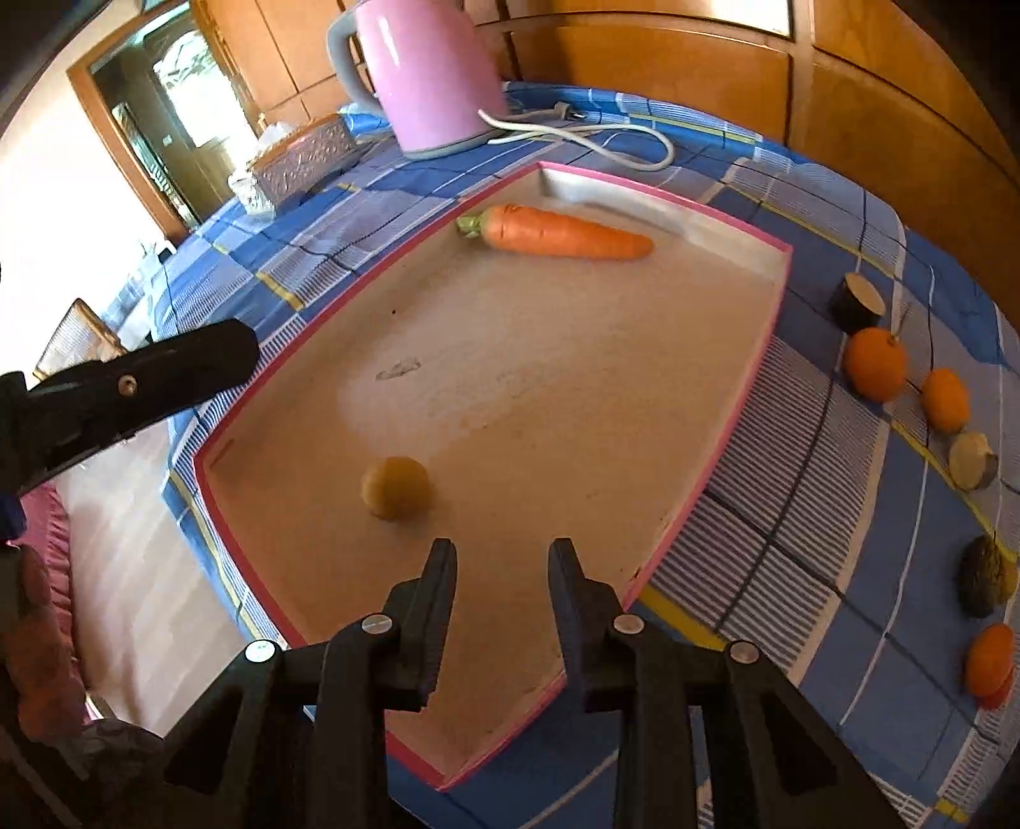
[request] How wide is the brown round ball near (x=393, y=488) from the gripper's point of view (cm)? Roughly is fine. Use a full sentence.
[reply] The breadth of the brown round ball near (x=393, y=488) is about 3 centimetres.
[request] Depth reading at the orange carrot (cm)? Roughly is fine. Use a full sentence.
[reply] Seen from the camera, the orange carrot lies at a depth of 19 centimetres.
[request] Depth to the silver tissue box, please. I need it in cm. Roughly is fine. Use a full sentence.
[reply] The z-distance from the camera to the silver tissue box is 36 centimetres.
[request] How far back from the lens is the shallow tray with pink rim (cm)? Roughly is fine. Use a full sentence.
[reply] The scene depth at the shallow tray with pink rim is 17 centimetres.
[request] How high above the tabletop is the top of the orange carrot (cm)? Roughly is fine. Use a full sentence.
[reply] Measured up from the tabletop, the highest point of the orange carrot is at 4 centimetres.
